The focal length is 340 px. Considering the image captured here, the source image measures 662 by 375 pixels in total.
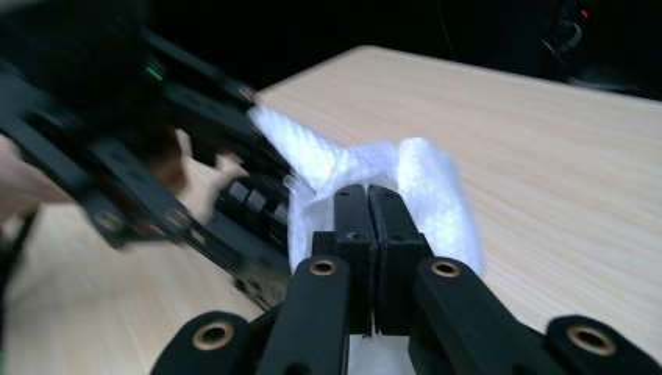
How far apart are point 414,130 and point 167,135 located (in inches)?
11.25

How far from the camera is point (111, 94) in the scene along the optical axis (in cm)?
13.9

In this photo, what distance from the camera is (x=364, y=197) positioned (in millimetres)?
95

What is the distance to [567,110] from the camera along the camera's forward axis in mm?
372

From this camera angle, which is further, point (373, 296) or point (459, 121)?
point (459, 121)

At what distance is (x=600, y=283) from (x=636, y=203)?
0.293 feet

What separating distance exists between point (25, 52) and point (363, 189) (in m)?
0.120

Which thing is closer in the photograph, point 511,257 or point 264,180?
point 264,180

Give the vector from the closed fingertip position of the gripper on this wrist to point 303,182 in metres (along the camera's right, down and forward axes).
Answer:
(-0.018, -0.008, 0.008)

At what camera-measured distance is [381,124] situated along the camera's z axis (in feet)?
1.358

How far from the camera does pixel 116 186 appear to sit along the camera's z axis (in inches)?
5.15

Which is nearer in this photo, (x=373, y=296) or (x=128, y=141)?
(x=373, y=296)

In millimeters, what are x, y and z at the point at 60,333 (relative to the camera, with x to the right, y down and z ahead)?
(-206, 112, 257)

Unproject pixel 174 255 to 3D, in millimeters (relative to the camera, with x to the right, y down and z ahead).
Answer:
(-139, 61, 302)

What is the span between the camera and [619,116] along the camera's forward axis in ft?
1.144

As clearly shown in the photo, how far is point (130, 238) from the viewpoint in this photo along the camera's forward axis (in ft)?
0.408

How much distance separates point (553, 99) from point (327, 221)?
0.408 metres

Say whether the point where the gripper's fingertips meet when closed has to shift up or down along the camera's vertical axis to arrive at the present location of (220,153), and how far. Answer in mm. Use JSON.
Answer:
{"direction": "up", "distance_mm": 25}

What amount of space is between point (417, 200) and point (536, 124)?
0.326 meters

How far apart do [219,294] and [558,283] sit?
0.240 metres

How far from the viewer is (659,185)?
0.885 feet

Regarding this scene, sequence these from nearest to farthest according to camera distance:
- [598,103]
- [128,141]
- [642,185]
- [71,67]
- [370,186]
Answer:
[370,186]
[71,67]
[128,141]
[642,185]
[598,103]

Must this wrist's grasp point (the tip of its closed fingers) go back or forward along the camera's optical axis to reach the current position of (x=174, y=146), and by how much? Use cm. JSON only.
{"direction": "forward", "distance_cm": 6.6}

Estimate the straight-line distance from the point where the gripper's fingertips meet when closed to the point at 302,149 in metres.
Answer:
0.029

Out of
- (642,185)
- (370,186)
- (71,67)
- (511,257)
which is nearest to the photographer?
(370,186)

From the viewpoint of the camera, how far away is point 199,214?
0.339 meters

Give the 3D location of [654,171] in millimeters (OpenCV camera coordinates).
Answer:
(271, -13, 282)
